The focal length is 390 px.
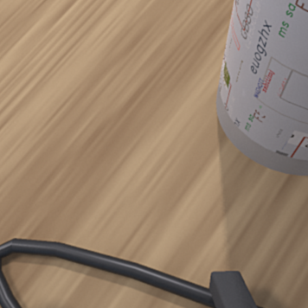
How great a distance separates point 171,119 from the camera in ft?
0.60

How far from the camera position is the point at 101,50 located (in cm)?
20.1

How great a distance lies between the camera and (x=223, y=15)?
20.7 centimetres

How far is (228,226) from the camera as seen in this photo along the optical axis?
16.0 centimetres

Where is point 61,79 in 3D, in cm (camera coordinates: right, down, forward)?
(-4.7, -3.8, 19.5)

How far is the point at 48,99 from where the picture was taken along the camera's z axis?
190 millimetres

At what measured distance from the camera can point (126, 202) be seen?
165 millimetres

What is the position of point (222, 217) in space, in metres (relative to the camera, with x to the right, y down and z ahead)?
(0.027, 0.026, 0.161)

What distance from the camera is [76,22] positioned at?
0.690 ft

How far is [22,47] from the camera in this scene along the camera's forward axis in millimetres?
205

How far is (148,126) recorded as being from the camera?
0.593 feet
